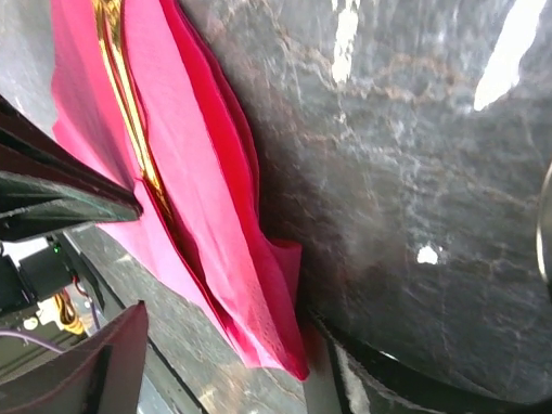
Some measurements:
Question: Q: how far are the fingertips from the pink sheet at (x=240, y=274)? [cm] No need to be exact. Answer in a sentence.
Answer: The separation between the fingertips and the pink sheet at (x=240, y=274) measures 2 cm.

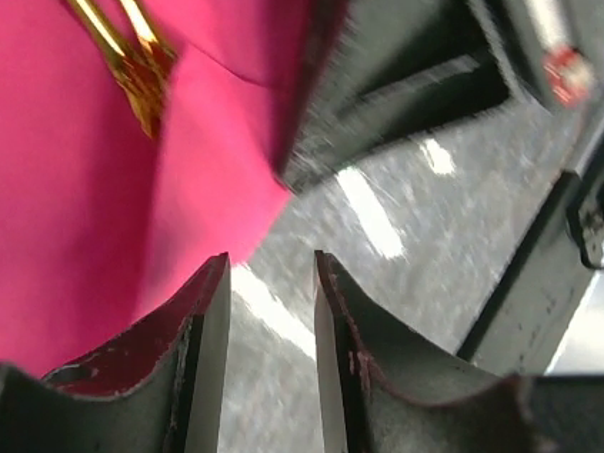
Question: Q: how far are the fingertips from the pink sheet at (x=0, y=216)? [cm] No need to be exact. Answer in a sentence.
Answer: The separation between the fingertips and the pink sheet at (x=0, y=216) measures 7 cm.

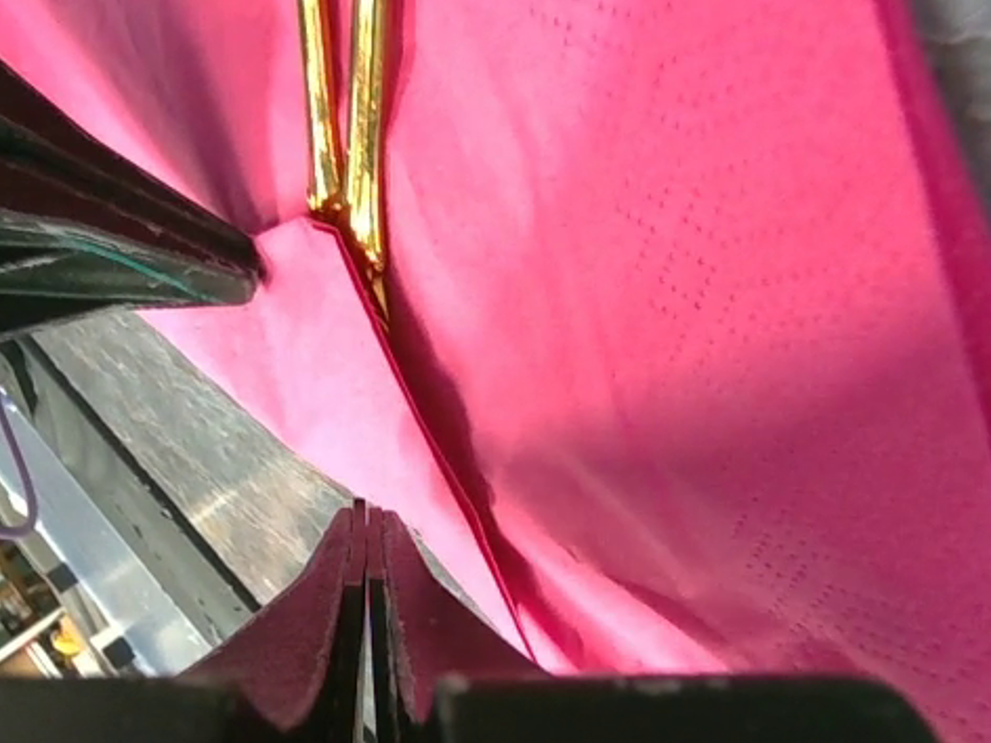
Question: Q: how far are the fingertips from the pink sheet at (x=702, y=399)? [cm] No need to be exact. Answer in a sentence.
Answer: The separation between the fingertips and the pink sheet at (x=702, y=399) measures 7 cm.

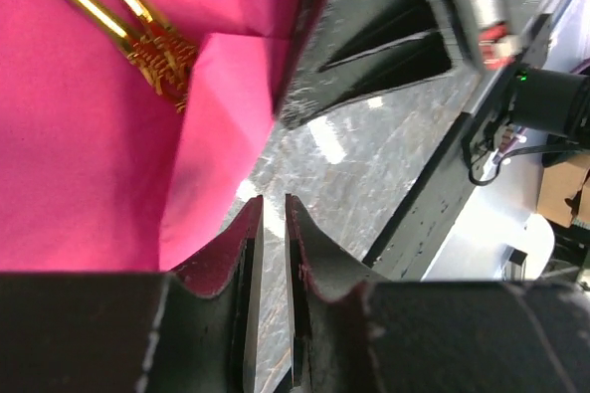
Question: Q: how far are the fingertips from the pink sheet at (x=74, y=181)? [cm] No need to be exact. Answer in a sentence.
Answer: The separation between the fingertips and the pink sheet at (x=74, y=181) measures 7 cm.

